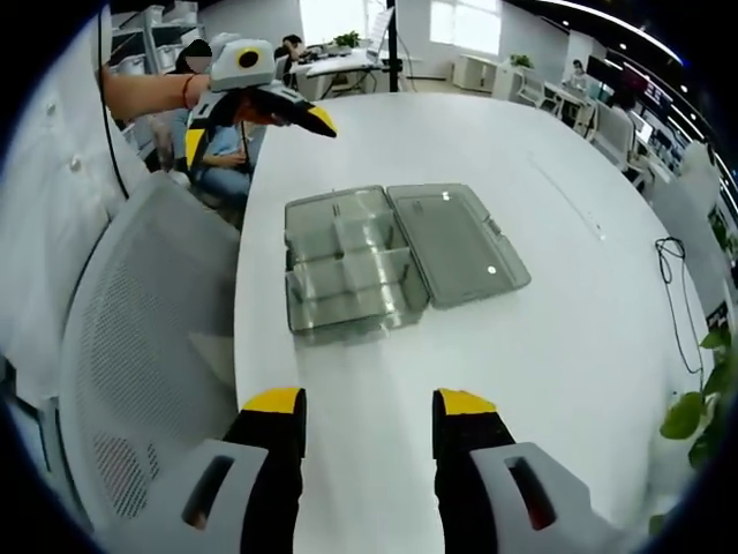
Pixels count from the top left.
Of the point at (x=351, y=210) and the point at (x=164, y=332), which lies nearer to the camera? -> point at (x=164, y=332)
How much farther into the scene does the point at (x=401, y=326) lie than the point at (x=403, y=410)? [cm] Digits only. -> 4.0
Tell me the distance from the viewpoint to the point at (x=315, y=440). [cm] Digits only. -> 17.2
Depth to the point at (x=443, y=331), please. [cm] Digits only. -> 22.0
Say the depth of the point at (x=381, y=194). [cm] Digits only. -> 26.9
Tell me how far it is between the point at (x=401, y=326) and the point at (x=315, y=440). [cm] Digits only. -> 13.1
Please compute the straight-line distance between the point at (x=443, y=331) and the point at (x=403, y=410). [cm] Digits only. -> 8.2
